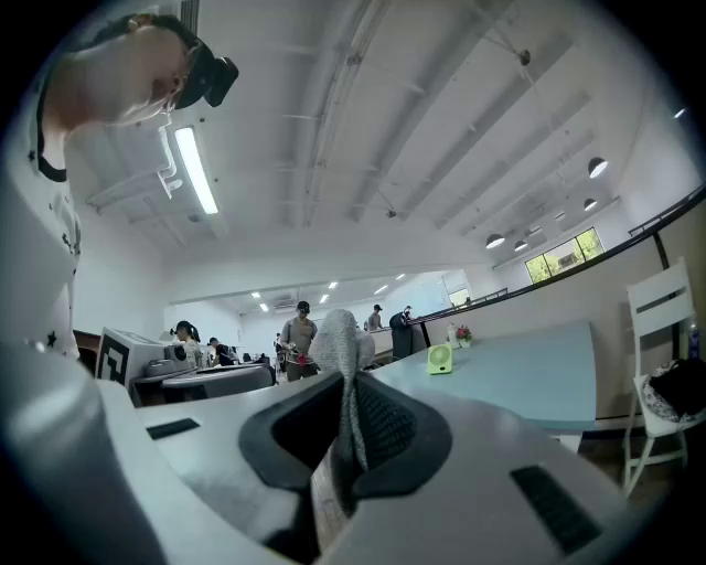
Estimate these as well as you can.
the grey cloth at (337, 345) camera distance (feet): 0.3
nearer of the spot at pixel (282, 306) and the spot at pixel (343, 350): spot at pixel (343, 350)
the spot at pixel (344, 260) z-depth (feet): 11.0
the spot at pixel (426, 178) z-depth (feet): 10.1
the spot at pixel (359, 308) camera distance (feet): 17.2
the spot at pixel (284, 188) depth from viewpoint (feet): 7.8
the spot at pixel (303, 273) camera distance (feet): 9.8
